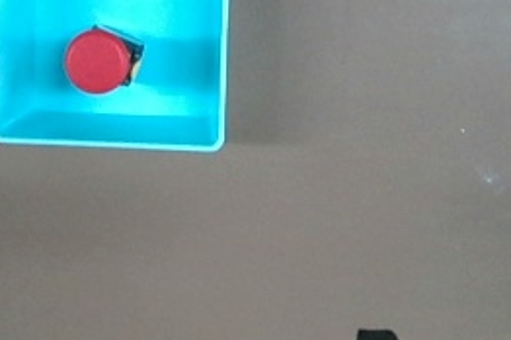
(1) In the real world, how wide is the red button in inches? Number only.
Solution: 1.5
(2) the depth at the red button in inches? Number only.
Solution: 17.9
